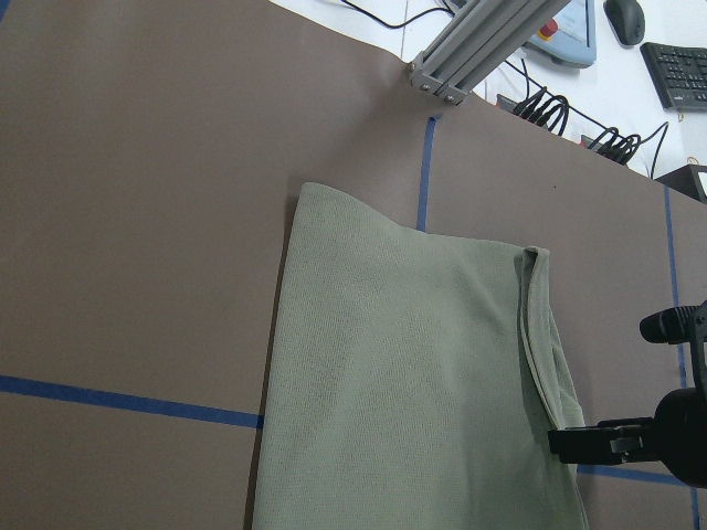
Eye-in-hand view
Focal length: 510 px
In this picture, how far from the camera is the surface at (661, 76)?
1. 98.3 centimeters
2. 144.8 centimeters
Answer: 1.
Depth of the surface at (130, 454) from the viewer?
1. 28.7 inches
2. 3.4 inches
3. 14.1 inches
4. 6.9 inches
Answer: 3.
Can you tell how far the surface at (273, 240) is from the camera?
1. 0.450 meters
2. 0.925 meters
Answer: 1.
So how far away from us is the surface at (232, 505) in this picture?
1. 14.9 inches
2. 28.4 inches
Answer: 1.
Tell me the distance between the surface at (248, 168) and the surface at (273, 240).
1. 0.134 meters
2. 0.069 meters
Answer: 2.
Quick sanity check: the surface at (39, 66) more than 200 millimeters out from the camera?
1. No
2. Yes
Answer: 2.
